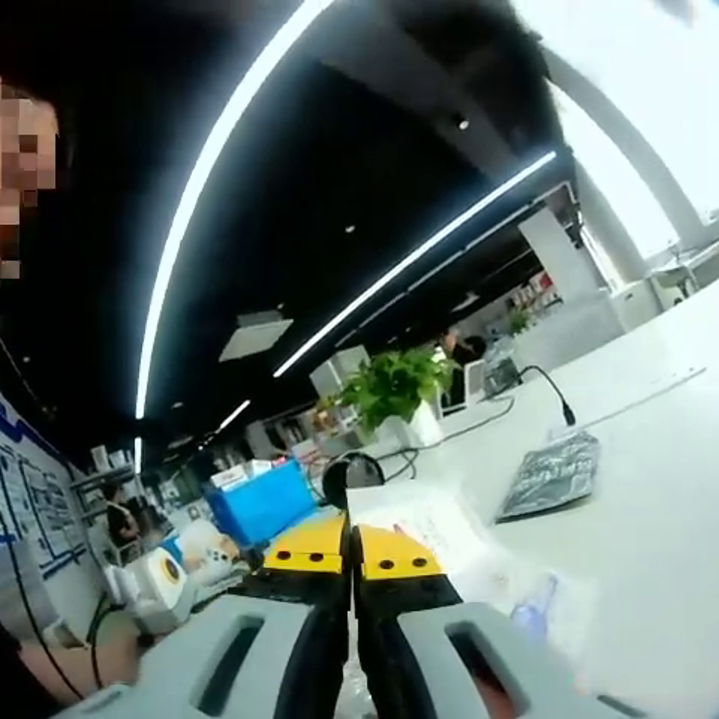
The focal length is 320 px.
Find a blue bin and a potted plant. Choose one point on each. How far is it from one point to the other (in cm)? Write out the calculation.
Blue bin: at (255, 510), depth ≈ 63.9 cm
Potted plant: at (396, 385), depth ≈ 90.7 cm
Gap across the image ≈ 43.3 cm
Depth gap = 90.7 − 63.9 = 26.8 cm
Distance = √(gap across the image² + depth gap²) = √(43.3² + 26.8²) = 50.9 cm
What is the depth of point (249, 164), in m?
1.866
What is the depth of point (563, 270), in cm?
428.7
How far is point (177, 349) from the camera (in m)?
3.721
